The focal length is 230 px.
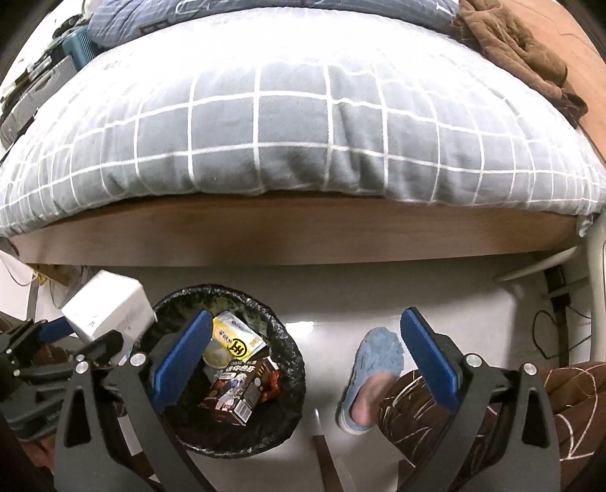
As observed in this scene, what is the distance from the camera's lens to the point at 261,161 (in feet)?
0.474

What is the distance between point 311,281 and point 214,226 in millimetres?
389

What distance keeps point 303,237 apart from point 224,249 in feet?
0.347

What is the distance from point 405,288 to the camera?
1.954 ft

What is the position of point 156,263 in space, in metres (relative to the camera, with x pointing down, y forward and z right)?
(0.028, 0.326, -0.252)

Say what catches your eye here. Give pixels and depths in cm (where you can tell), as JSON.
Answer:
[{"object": "white grid", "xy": [303, 125], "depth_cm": 13.8}, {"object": "dark brown printed carton", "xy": [242, 386], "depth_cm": 35.9}, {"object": "pale floor", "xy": [333, 303], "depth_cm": 57.7}, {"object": "yellow-and-white packet", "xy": [239, 341], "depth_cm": 43.5}, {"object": "fuzzy blue slipper", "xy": [375, 360], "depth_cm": 48.4}, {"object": "brown patterned trouser leg", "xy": [417, 397]}]

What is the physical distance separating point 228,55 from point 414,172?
0.624 ft

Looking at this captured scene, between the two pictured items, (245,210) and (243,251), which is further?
(243,251)

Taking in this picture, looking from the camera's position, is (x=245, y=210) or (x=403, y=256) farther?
(x=403, y=256)

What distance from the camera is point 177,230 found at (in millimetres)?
244

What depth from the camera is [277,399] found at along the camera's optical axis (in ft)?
1.144

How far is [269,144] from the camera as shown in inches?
5.47

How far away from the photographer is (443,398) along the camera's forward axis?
61mm

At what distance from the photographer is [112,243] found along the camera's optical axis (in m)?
0.257

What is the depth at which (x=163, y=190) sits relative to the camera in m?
0.158

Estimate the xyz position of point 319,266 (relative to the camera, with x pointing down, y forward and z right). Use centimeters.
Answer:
(5.2, 61.5, 2.8)

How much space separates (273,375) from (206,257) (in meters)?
0.291

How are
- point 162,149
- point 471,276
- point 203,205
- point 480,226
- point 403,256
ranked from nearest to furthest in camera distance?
point 162,149 < point 203,205 < point 480,226 < point 403,256 < point 471,276
